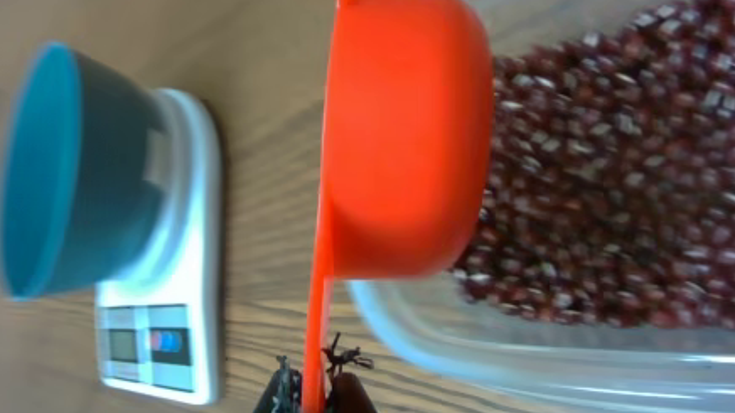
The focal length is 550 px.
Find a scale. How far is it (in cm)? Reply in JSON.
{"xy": [155, 311], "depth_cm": 37.7}
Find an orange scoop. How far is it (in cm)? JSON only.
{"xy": [407, 122], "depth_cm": 9.1}
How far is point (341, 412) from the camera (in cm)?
7.5
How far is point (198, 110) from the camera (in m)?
0.376
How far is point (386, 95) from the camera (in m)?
0.092
